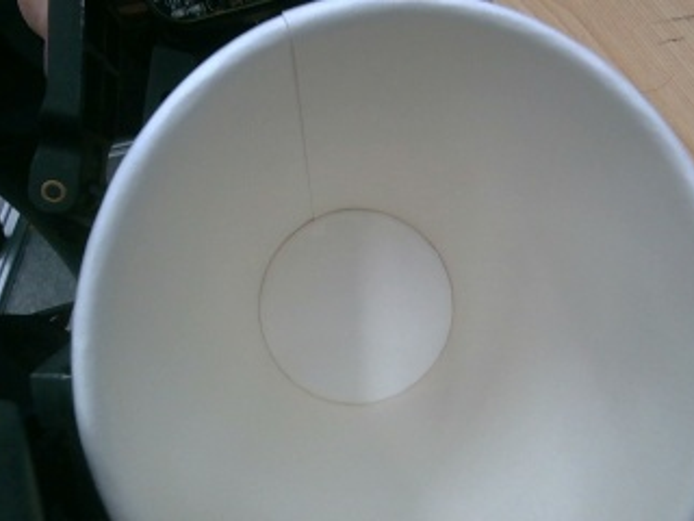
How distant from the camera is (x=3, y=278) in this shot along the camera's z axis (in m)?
0.99

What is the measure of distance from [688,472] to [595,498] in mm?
15

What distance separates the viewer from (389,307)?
0.12 metres

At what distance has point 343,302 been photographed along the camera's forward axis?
0.12 metres

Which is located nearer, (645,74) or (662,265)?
(662,265)

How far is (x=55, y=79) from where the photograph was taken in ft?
0.34

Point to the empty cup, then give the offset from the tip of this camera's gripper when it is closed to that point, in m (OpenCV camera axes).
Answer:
(365, 302), offset (-0.010, 0.004, 0.010)

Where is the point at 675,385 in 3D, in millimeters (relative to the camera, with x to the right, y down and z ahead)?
(48, 18, 66)

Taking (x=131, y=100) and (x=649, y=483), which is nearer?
(x=649, y=483)

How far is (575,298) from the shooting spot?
8.1 cm

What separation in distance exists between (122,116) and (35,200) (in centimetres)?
2.7

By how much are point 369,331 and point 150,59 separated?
8.7 cm

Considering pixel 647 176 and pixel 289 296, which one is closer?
pixel 647 176

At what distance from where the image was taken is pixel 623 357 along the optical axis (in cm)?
7.4

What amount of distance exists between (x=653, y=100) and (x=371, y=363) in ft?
0.78

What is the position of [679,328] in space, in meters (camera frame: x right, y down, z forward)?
(0.048, 0.010, 0.065)

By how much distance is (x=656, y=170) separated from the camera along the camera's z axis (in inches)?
2.54

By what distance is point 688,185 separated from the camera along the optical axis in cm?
6.2
